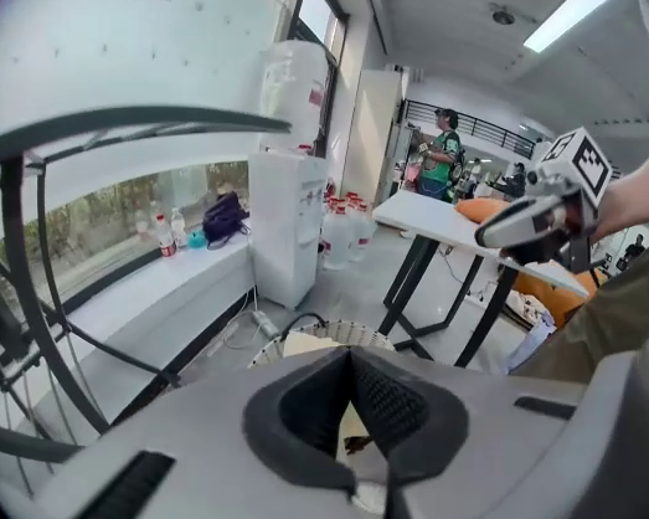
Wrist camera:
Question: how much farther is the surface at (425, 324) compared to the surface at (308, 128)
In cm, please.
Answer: about 37.5 cm

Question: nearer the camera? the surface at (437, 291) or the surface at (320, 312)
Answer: the surface at (320, 312)

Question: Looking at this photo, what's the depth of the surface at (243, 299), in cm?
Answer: about 108.4 cm

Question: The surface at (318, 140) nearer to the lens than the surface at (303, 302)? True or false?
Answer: false

